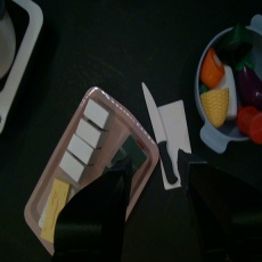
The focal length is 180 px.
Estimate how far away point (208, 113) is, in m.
0.243
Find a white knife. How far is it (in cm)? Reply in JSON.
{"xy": [156, 123], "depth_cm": 29.6}
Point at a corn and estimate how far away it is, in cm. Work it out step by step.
Location: (217, 105)
Endpoints: (203, 108), (227, 108)
Size in the image = 227 - 203 = 24 px
Real size: about 3.0 cm
Distance = focal length * real size / size in the image = 180 * 3.0 / 24 = 22.5 cm
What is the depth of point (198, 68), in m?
0.248
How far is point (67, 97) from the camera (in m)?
0.307
